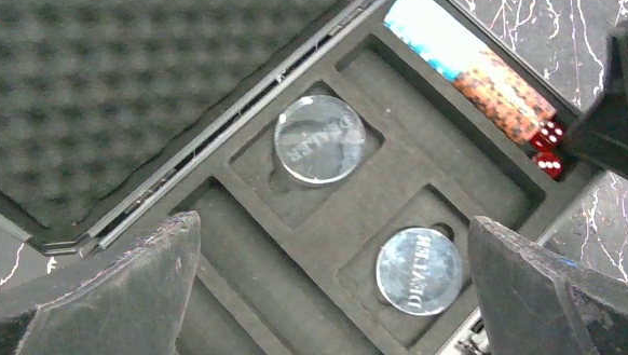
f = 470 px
[request] Can you tell how far the surface at (501, 248) is from the camera? Spell it out.
[reply] twelve centimetres
[request] What's the camera's distance to the surface at (300, 233)? Spell it out.
[reply] thirty-one centimetres
[request] the depth at the surface at (573, 233)? Spell it out.
[reply] thirty-six centimetres
[request] So which is further, the surface at (82, 294) or the surface at (288, 221)?
[reply] the surface at (288, 221)
[request] Could you estimate how far the surface at (494, 13) is from the camera? Spell it out.
[reply] forty centimetres
[request] Find the distance between the surface at (514, 172) and the camera. Spell it out.
[reply] thirty-two centimetres
